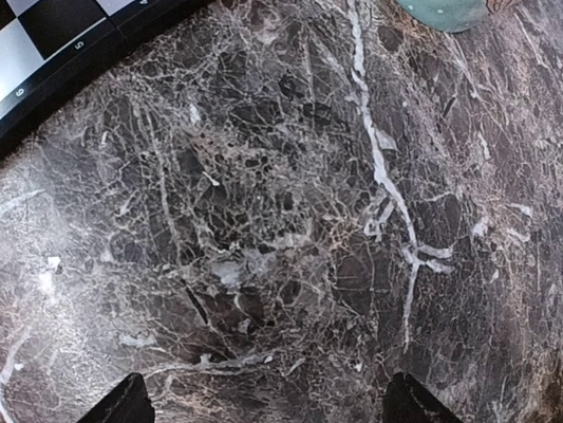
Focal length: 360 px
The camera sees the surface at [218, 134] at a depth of 151 mm.
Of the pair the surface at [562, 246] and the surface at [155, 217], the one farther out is the surface at [562, 246].
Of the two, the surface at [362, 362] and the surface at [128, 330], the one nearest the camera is the surface at [128, 330].
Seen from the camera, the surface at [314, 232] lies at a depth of 159 mm.
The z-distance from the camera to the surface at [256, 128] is 155 mm.
